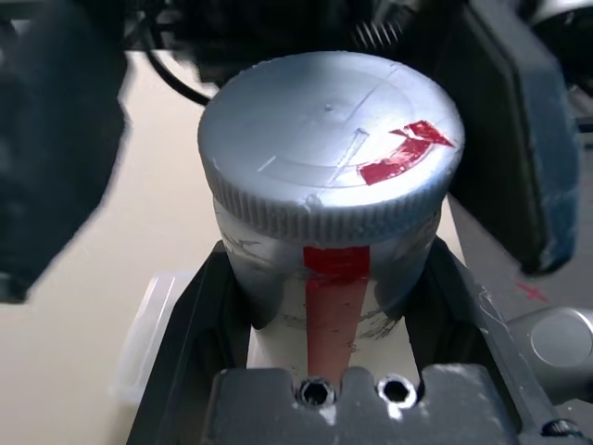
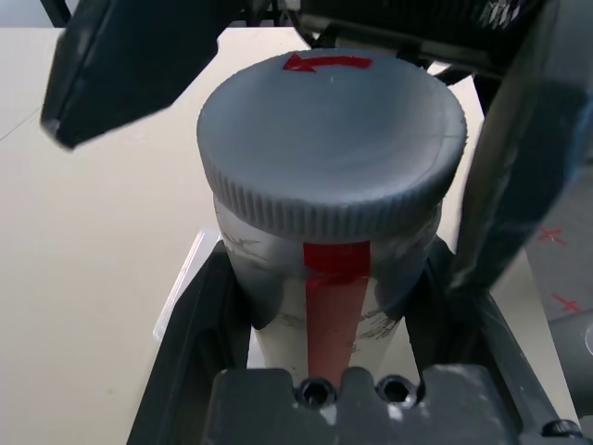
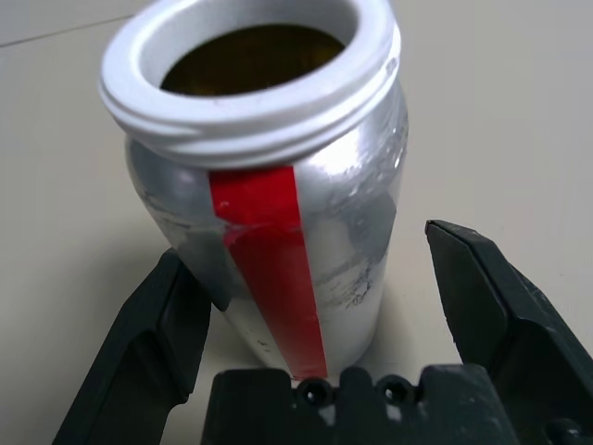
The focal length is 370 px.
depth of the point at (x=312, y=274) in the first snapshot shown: 0.082 m
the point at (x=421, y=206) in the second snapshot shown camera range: 0.064 m
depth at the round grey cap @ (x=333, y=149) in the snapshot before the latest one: 0.066 m
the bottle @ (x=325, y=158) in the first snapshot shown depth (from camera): 0.075 m
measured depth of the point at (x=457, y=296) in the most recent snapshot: 0.100 m
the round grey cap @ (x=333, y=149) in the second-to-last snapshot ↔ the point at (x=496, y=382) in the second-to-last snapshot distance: 0.053 m
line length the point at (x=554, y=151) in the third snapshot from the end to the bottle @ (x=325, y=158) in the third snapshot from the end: 0.040 m
